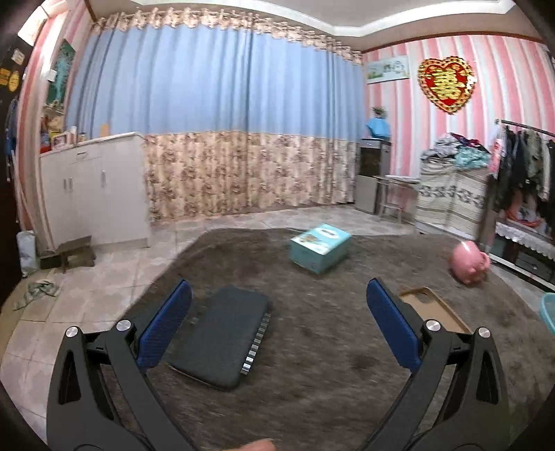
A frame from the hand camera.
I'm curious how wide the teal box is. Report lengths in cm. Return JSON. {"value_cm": 8.2}
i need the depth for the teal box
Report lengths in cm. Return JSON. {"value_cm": 35.9}
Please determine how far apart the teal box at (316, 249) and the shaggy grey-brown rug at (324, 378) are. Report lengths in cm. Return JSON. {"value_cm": 22.0}
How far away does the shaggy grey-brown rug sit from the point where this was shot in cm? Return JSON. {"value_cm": 16.9}
